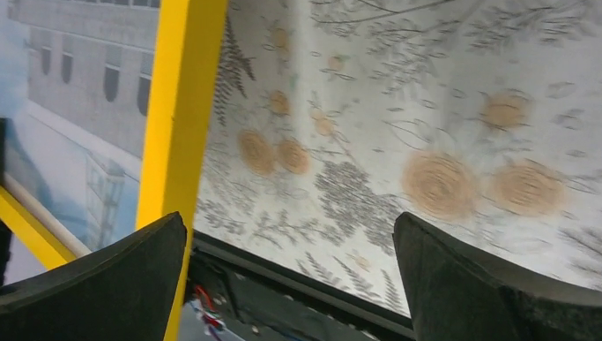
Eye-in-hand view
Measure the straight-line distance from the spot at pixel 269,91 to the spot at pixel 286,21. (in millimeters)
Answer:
51 millimeters
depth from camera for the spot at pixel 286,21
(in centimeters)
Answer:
22.3 centimeters
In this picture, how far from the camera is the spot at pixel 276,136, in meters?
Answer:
0.275 meters
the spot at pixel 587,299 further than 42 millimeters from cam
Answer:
yes
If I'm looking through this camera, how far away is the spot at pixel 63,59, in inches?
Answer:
9.6 inches
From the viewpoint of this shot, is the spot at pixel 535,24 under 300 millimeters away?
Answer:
yes
